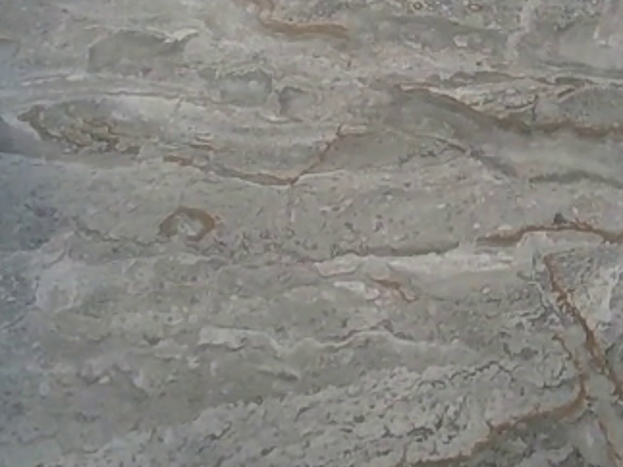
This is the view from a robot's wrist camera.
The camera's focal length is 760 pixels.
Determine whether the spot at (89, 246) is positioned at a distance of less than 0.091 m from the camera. no
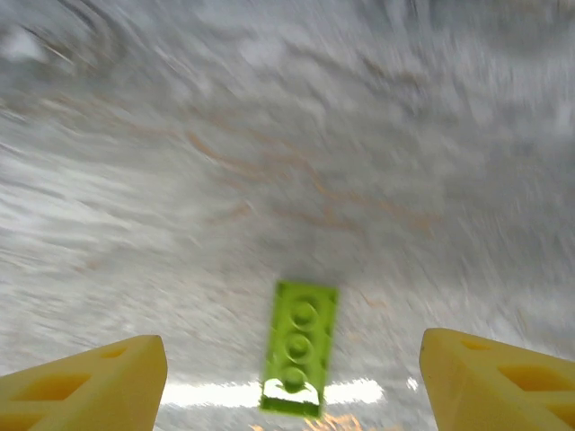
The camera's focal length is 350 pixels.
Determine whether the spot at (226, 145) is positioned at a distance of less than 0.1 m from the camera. no
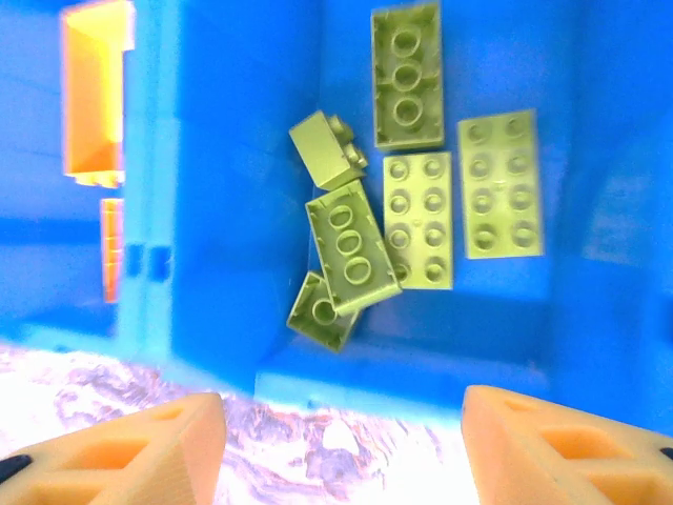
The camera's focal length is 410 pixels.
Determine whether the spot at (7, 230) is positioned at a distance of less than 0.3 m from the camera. yes
